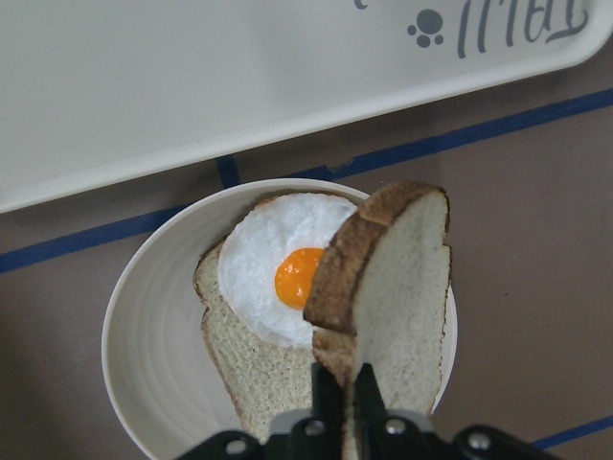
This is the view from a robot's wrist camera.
Q1. How far from the camera would you say pixel (191, 273) is? Measure in mm.
A1. About 251 millimetres.

Q2. Figure out whether pixel (444, 225) or pixel (84, 428) is nearer the camera.
A2. Pixel (444, 225).

Q3. Determine whether pixel (422, 44) is positioned at a distance of less than 350 millimetres from the camera. True or false?
A3. True.

Q4. how far away is pixel (493, 249) from the camera in this shot
Measure in mm.
A4. About 282 millimetres.

Q5. What distance is pixel (500, 42) from the camera at? Measure in mm.
A5. About 248 millimetres.

